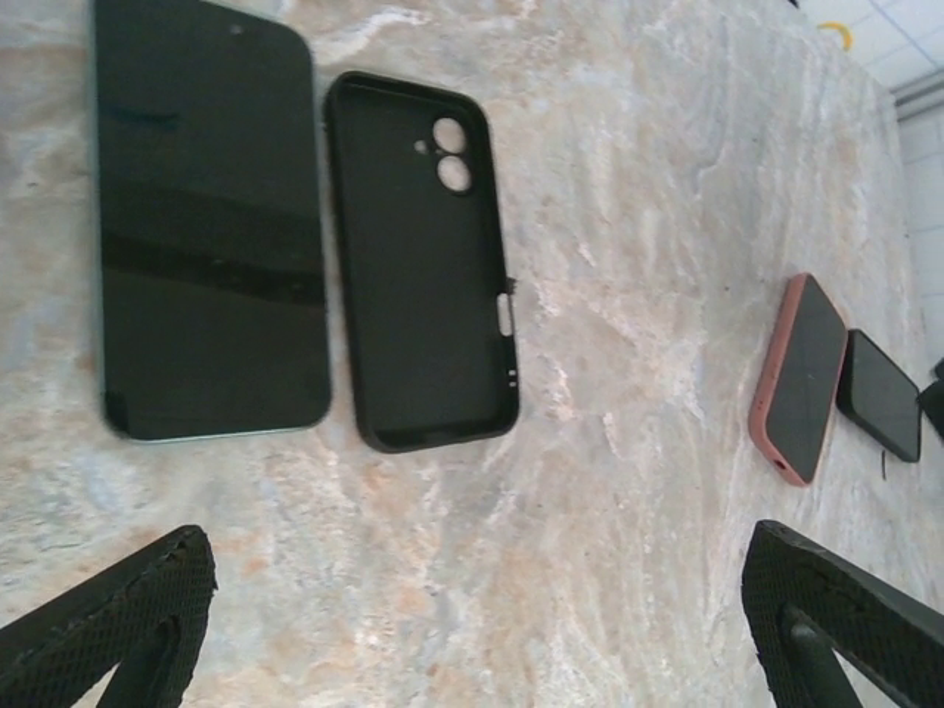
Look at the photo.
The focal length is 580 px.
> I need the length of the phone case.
15.2 cm
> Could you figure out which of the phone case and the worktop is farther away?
the worktop
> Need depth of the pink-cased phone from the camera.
40.1 cm
